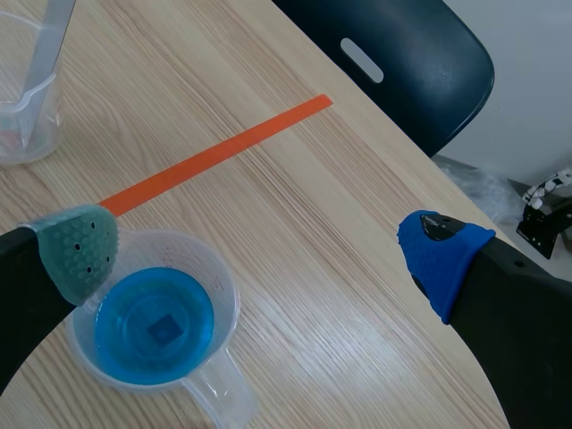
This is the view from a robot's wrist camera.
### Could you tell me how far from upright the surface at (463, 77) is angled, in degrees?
36

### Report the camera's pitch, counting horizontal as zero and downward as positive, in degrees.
57

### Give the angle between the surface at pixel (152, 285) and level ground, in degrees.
46

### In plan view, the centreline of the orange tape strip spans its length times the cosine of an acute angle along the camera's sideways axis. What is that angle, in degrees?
43

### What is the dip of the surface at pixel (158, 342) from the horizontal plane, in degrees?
8

